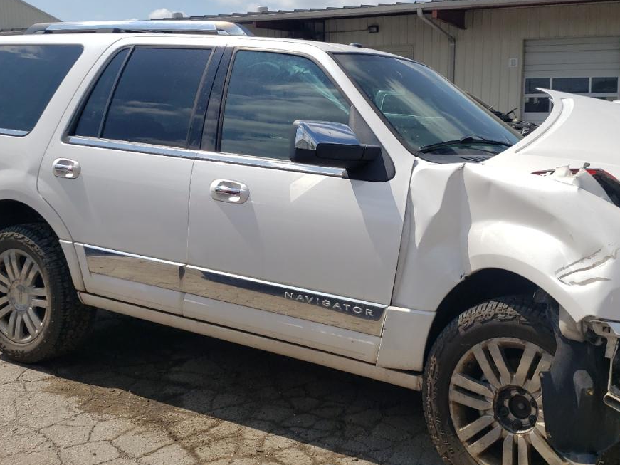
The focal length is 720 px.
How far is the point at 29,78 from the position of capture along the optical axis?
4.65 meters

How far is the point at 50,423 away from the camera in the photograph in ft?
12.5

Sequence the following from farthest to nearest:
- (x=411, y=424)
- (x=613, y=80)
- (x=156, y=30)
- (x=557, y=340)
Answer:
(x=613, y=80)
(x=156, y=30)
(x=411, y=424)
(x=557, y=340)

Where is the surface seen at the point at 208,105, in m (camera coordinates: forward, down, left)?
(3.84, -0.67, 0.54)

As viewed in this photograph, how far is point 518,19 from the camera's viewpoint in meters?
13.7

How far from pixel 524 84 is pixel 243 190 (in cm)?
1163

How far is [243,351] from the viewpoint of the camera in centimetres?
486

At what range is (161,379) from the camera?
4.42 meters

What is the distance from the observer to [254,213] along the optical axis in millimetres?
3495

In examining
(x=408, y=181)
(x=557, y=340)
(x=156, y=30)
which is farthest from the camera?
(x=156, y=30)

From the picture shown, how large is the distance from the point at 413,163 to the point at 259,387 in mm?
1816

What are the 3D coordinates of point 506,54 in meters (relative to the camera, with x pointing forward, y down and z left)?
(13.92, -3.52, -3.88)

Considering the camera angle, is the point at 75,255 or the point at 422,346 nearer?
the point at 422,346

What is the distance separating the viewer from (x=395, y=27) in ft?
49.6

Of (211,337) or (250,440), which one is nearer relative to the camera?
(250,440)

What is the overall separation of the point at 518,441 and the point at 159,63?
109 inches

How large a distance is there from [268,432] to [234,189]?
4.11ft

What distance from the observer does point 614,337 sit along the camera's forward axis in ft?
8.11

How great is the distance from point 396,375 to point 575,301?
1016mm

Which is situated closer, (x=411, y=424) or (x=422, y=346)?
(x=422, y=346)

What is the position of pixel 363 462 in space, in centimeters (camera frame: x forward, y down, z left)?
(338, 108, -25)

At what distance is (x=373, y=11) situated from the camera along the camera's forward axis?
14273mm

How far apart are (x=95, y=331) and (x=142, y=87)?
209cm
